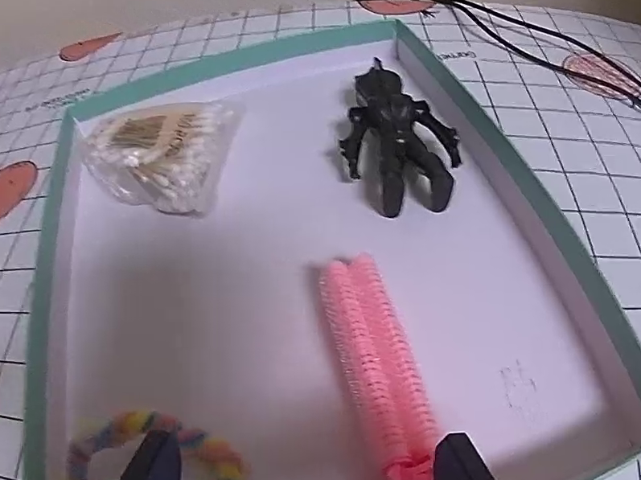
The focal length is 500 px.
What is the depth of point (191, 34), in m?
0.365
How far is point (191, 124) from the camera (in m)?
0.241
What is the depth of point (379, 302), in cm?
17.7
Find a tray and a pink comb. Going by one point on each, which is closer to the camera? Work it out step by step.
Tray: pixel (197, 320), depth ≈ 21.2 cm
Pink comb: pixel (375, 357), depth ≈ 16.7 cm
Compare the depths: 16.7 < 21.2
Answer: pink comb
